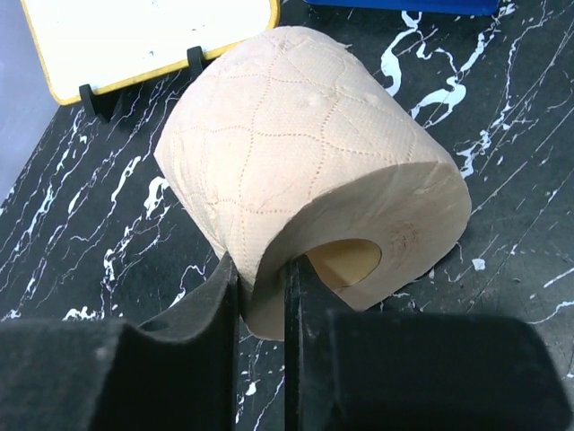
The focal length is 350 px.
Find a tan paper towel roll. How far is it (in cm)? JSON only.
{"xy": [290, 156], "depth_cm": 11.4}
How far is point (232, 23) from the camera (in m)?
0.266
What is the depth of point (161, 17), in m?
0.295
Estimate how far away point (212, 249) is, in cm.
26.7
